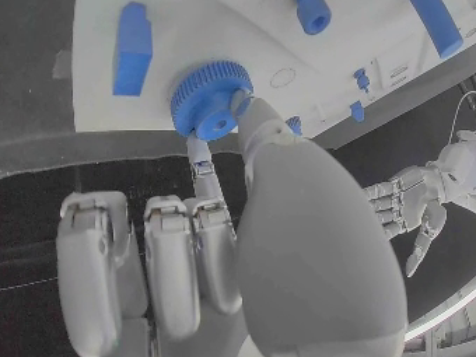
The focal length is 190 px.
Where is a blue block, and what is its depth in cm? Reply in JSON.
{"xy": [133, 42], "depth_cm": 5.5}
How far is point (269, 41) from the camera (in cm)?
10.4
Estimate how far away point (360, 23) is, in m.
0.10
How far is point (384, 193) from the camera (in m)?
0.29
